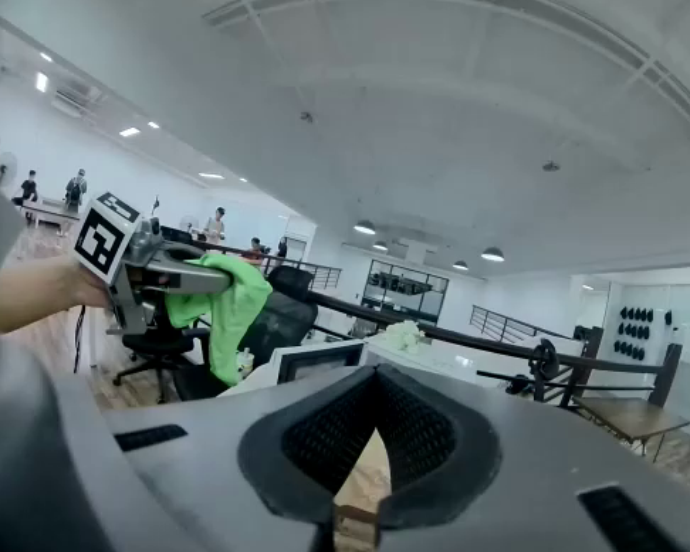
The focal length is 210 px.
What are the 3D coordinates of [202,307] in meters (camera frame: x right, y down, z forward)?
(-0.195, 0.044, 0.272)

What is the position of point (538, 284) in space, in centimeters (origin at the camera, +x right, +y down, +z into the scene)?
(476.8, 29.4, 405.2)

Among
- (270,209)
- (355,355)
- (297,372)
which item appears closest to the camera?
(297,372)

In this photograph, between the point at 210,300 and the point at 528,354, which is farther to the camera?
the point at 528,354

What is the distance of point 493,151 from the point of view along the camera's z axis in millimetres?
2464

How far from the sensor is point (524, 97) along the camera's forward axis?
1445 mm

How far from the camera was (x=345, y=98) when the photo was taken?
241.6cm

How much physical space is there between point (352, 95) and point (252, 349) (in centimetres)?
314.5

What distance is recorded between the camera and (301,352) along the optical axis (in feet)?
1.990

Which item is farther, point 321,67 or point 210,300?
point 321,67

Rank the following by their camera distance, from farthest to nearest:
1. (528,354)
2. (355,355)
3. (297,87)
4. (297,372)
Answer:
(297,87) → (528,354) → (355,355) → (297,372)

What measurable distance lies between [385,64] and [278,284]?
2.669m

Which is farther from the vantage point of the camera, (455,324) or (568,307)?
(455,324)

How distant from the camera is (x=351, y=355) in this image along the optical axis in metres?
0.781

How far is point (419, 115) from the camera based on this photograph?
95.56 inches

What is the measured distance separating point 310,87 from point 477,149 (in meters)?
2.631

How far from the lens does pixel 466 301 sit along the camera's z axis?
7568mm

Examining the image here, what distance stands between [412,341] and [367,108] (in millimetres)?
3170

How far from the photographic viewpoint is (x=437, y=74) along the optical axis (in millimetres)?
1714

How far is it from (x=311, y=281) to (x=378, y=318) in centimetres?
50.1

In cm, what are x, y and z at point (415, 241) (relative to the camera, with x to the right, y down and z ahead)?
(240.3, -117.0, 701.0)

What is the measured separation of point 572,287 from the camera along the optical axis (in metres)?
2.844

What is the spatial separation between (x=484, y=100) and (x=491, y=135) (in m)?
0.633
